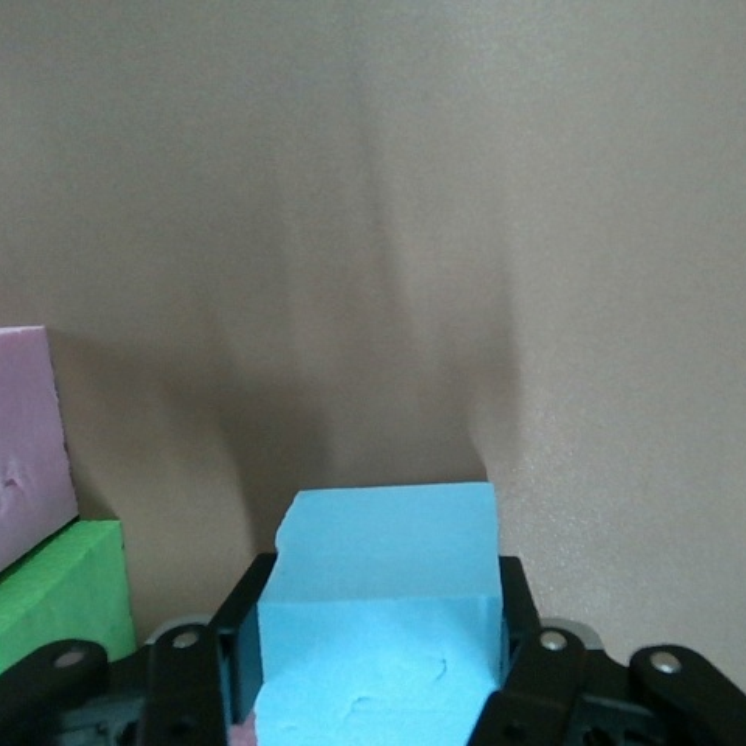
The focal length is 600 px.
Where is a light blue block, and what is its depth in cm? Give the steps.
Position in the image: (379, 606)
Opposite edges: (258, 614), (501, 614)
Span in pixels = 501 - 258 = 243 px
Physical span ≈ 5.1 cm
Distance = focal length × physical span / span in pixels = 600 × 5.1 / 243 = 12.6 cm
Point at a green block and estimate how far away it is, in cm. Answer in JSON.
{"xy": [66, 591], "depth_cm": 15.7}
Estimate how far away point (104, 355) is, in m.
0.176
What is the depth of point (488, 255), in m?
0.171
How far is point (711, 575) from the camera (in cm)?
19.2
